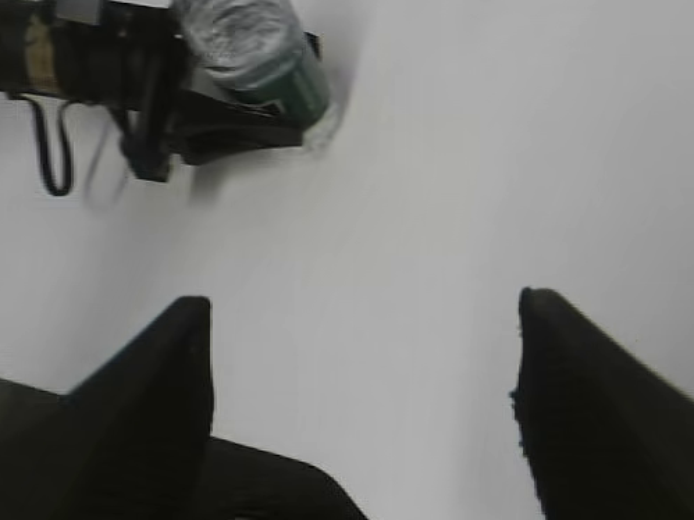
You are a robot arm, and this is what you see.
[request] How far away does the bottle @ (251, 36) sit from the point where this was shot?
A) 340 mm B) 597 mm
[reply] A
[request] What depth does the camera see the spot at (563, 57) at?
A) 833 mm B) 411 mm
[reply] B
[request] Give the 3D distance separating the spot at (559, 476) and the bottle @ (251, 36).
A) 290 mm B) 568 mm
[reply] A
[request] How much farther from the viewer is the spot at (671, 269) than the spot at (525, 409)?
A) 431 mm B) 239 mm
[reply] B
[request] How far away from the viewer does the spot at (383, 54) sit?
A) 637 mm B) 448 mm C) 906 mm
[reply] B
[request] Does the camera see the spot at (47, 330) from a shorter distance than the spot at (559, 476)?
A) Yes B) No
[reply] B
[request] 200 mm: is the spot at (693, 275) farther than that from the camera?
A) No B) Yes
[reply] B
